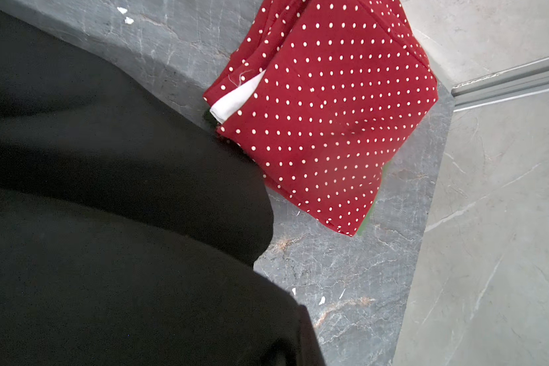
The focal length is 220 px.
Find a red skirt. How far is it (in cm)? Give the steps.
Pixel: (328, 103)
Edges: (245, 37), (406, 140)
Apparent size = √((406 - 245)² + (140 - 37)²) = 191 px
Physical size ≈ 19.3 cm
Depth = focal length · physical size / apparent size = 220 · 19.3 / 191 = 22.2 cm
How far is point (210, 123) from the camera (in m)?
0.208
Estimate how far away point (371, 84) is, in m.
0.227
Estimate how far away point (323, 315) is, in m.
0.285
